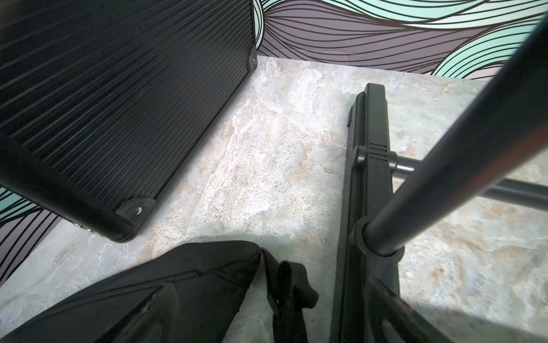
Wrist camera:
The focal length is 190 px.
### Estimate the camera's range to pixel 272,231.
A: 180 mm
B: 346 mm
C: 94 mm
A

### Distance from camera: which is greater, pixel 145,180 or pixel 356,250?
A: pixel 145,180
B: pixel 356,250
A

### Depth to pixel 122,165, please.
A: 140 mm
B: 661 mm
C: 305 mm
D: 1433 mm
A

